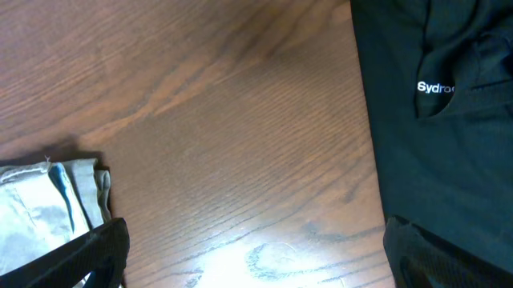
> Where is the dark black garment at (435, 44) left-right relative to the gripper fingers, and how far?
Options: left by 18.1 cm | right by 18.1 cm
right by 18.1 cm
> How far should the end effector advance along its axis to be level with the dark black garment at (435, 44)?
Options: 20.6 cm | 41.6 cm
20.6 cm
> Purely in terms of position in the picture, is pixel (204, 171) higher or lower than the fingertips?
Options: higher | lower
higher
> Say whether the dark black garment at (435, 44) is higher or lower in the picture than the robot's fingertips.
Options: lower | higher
higher
